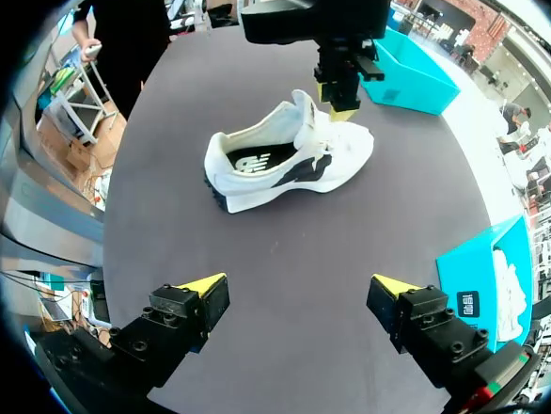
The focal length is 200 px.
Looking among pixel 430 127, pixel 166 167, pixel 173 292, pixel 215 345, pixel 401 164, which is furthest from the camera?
pixel 430 127

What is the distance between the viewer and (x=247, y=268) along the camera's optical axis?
0.279 meters

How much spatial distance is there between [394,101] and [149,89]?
69.2cm

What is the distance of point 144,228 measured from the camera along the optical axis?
0.946 ft

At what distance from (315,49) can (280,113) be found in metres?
0.506

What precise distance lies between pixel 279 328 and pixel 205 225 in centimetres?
19.2

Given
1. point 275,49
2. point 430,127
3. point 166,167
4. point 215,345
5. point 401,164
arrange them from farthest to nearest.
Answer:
point 275,49 → point 430,127 → point 401,164 → point 166,167 → point 215,345

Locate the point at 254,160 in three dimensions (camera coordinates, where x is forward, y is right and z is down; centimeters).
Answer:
(29.2, -3.3, -7.0)

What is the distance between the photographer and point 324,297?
26.8 cm

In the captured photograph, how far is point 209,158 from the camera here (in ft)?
0.727

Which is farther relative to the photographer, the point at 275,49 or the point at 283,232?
the point at 275,49

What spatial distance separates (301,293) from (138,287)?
0.271m

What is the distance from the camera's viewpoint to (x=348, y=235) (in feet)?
0.990

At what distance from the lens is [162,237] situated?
0.938ft

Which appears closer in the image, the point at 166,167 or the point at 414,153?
the point at 166,167

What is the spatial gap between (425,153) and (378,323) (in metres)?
0.409

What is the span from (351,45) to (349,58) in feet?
0.045

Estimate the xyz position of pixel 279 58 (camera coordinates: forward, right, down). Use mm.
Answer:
(467, -2, -437)

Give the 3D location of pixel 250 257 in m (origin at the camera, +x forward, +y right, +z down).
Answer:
(0.285, -0.038, 0.074)

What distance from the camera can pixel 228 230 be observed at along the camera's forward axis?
0.973 ft

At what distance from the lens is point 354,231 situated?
0.304m

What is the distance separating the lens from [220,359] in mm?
227

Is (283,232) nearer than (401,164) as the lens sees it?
Yes
